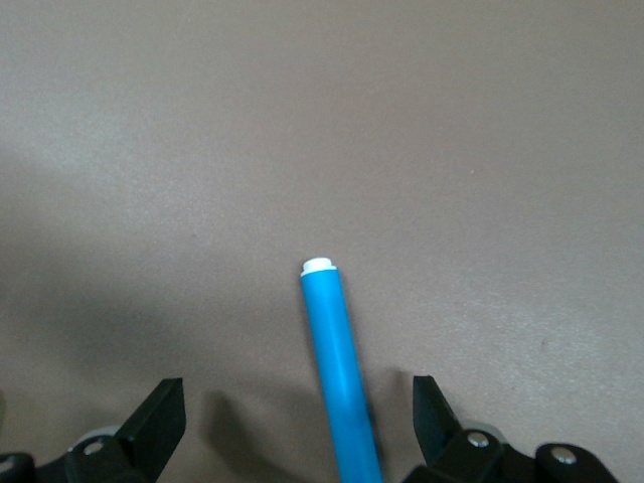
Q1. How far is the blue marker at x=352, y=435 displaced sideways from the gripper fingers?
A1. Probably 21 mm right.

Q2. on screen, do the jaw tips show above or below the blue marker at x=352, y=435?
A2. In the image, the jaw tips are above the blue marker at x=352, y=435.

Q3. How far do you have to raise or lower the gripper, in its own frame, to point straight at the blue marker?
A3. Offset is 10 mm down.

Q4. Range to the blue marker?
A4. Close to 145 mm.

